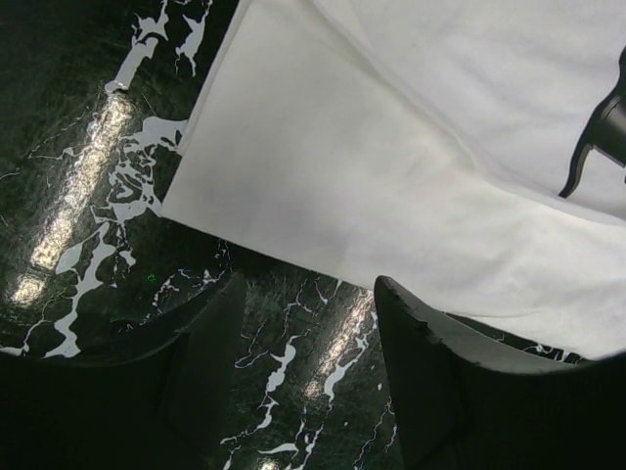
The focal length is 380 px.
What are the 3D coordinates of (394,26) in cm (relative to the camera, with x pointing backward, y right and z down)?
(-17.7, 3.7, -9.9)

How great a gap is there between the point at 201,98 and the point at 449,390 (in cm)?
14.2

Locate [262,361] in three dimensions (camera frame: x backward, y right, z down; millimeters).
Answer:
(-199, -27, 64)

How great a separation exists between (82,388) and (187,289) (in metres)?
0.129

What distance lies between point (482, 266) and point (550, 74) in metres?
0.112

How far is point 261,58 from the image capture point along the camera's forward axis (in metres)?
0.163

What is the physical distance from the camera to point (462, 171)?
0.669ft

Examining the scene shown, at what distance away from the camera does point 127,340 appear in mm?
84

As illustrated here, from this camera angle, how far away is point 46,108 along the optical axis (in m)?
0.146

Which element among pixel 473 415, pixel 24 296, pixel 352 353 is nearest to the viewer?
pixel 473 415

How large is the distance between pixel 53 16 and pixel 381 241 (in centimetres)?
16.8

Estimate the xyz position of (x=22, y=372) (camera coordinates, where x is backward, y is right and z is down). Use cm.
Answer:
(-4.2, -3.3, 1.5)

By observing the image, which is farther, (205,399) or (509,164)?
(509,164)

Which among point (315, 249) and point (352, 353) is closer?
point (315, 249)

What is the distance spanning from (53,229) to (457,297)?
20.8 cm

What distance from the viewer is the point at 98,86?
0.489ft

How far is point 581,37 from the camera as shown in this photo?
207 mm

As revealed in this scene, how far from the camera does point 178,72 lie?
0.512ft

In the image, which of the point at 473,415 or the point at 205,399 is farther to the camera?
the point at 205,399

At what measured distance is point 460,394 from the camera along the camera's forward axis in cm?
7.0

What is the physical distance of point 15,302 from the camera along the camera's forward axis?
0.521ft

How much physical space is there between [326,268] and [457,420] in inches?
4.98

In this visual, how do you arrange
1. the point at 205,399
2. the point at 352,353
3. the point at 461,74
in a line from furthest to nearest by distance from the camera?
the point at 352,353 > the point at 461,74 > the point at 205,399
